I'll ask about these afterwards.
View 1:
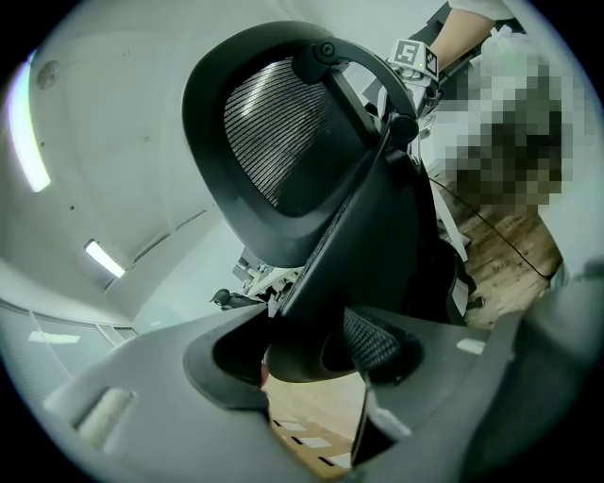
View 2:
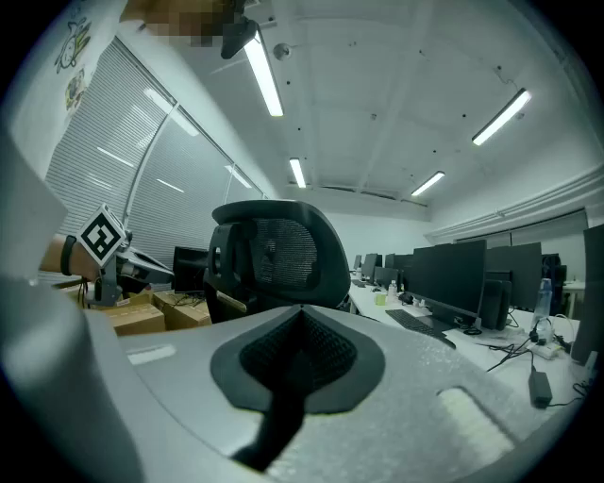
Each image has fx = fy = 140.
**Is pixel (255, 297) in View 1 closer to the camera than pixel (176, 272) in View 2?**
no

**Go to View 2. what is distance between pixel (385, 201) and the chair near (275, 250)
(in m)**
4.48 metres

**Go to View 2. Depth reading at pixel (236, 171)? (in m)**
1.95 metres

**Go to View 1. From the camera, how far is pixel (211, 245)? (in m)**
3.26 metres

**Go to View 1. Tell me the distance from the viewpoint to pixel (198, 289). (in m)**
2.58 metres

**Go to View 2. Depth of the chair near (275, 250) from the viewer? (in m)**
0.24 metres

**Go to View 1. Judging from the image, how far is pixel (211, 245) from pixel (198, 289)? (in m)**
1.16 metres

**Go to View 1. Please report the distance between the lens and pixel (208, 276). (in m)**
2.83 metres

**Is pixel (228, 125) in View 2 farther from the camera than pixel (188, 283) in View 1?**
no

